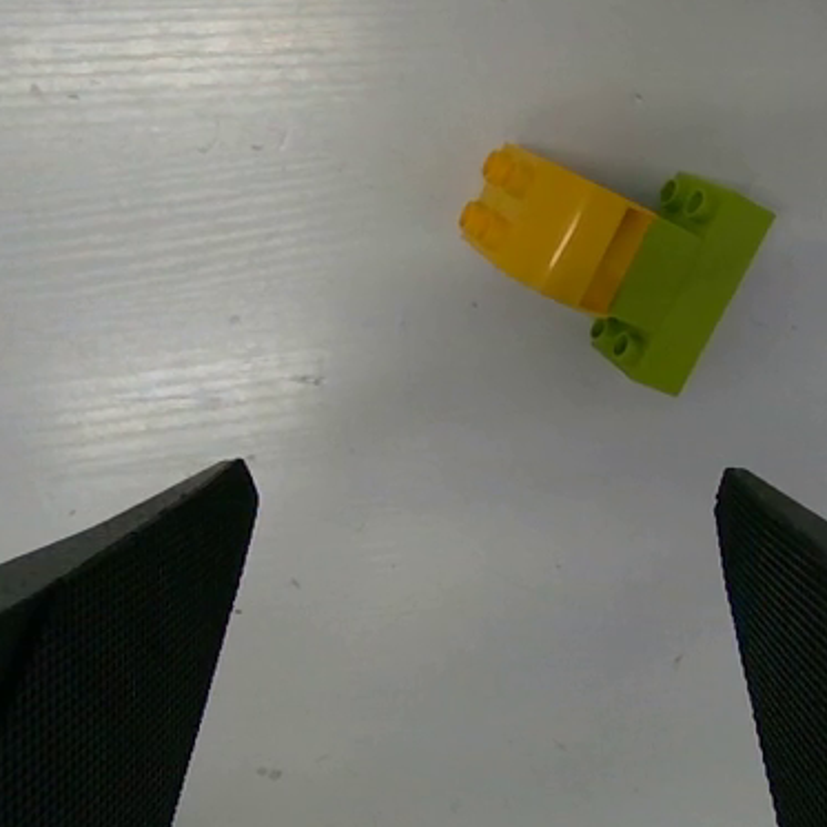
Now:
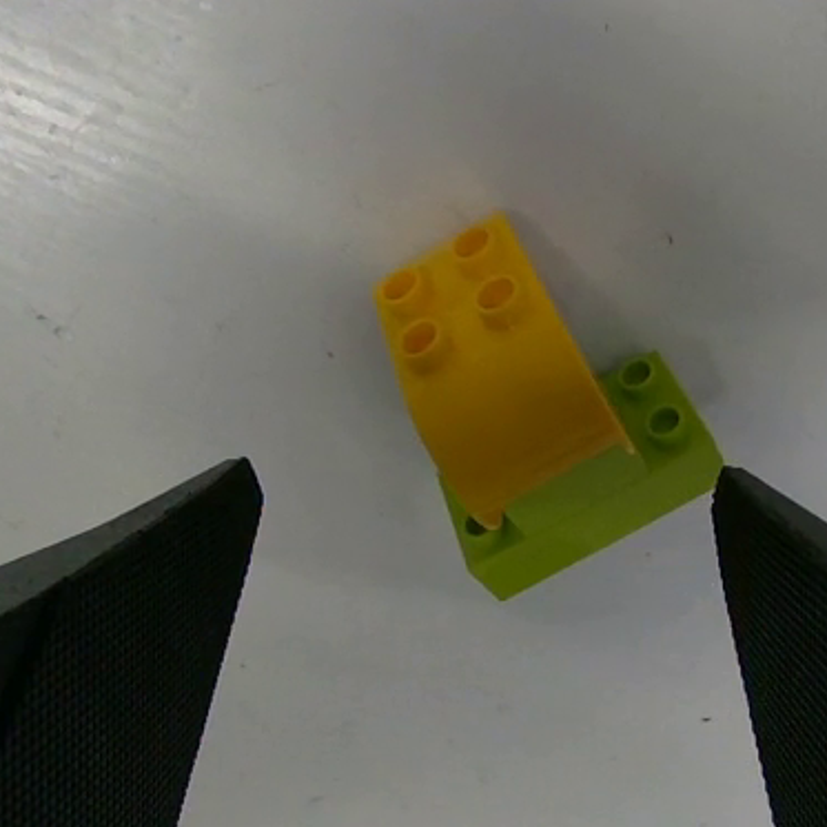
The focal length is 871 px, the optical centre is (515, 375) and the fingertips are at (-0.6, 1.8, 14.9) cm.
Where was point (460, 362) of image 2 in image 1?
[511, 224]
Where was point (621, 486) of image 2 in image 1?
[689, 260]
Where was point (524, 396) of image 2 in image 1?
[556, 217]
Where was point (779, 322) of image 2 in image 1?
[759, 98]
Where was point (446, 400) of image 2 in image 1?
[517, 251]
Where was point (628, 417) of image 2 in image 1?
[677, 219]
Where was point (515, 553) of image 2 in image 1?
[654, 350]
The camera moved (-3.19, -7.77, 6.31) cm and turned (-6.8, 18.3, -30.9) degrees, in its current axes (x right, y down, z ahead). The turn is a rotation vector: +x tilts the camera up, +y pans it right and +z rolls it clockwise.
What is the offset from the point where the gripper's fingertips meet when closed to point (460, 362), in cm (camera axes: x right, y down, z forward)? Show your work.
Same point in image 1: (511, 224)
Lens distortion: small
With the camera's turn undone = (511, 224) rotated by (6.8, -18.3, 30.9) degrees = (347, 55)
Shift in y = 55 − 362 = -307 px
Pixels from centre = 55 − 375 = -320 px
Depth = (focal length × move down − pixels from centre × move ahead) ÷ shift = (871 × (-7.77) − (-320) × 6.31) ÷ (-307) = (-6767.67 − (-2019.2)) ÷ (-307) = -4748.47 ÷ (-307) = 15.5 cm
Right of the camera = (x − centre x) × depth ÷ focal length = (460 − 515) × 15.5 ÷ 871 = -1.0 cm
Down from the camera = (y − centre y) × depth ÷ focal length = (362 − 375) × 15.5 ÷ 871 = -0.2 cm
Offset = (right, down, depth) − fingertips = (-1.0, -0.2, 15.5) − (-0.6, 1.8, 14.9) = (-0.4, -2.0, 0.6) cm
Would the fingertips close on that exact spot? no
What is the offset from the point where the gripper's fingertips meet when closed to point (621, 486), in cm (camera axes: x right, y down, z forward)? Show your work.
Same point in image 1: (689, 260)
Lens distortion: small
With the camera's turn undone = (689, 260) rotated by (6.8, -18.3, 30.9) degrees = (483, 193)
Shift in y = 193 − 486 = -293 px
Pixels from centre = 193 − 375 = -182 px
Depth = (focal length × move down − pixels from centre × move ahead) ÷ shift = (871 × (-7.77) − (-182) × 6.31) ÷ (-293) = (-6767.67 − (-1148.42)) ÷ (-293) = -5619.25 ÷ (-293) = 19.2 cm
Right of the camera = (x − centre x) × depth ÷ focal length = (621 − 515) × 19.2 ÷ 871 = 2.3 cm
Down from the camera = (y − centre y) × depth ÷ focal length = (486 − 375) × 19.2 ÷ 871 = 2.4 cm
Offset = (right, down, depth) − fingertips = (2.3, 2.4, 19.2) − (-0.6, 1.8, 14.9) = (2.9, 0.6, 4.3) cm
Would the fingertips close on that exact spot? no
